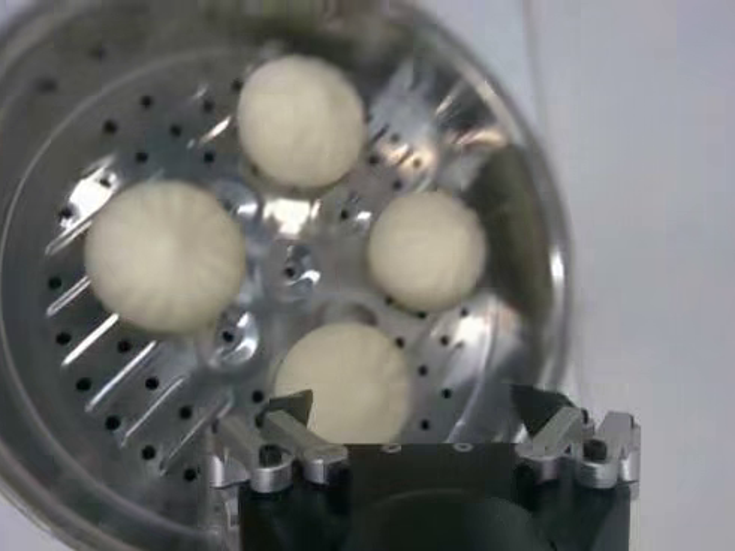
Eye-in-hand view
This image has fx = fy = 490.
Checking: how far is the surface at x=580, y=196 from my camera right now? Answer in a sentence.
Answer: The camera sees the surface at x=580, y=196 at a depth of 50.8 cm.
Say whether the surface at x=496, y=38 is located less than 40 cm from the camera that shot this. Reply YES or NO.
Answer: NO
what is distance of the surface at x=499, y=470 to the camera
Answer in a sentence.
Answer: The camera is separated from the surface at x=499, y=470 by 15.2 cm.
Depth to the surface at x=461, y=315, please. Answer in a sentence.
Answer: Along the camera's viewing axis, the surface at x=461, y=315 is 32.5 cm out.
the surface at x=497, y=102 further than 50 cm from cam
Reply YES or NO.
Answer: NO
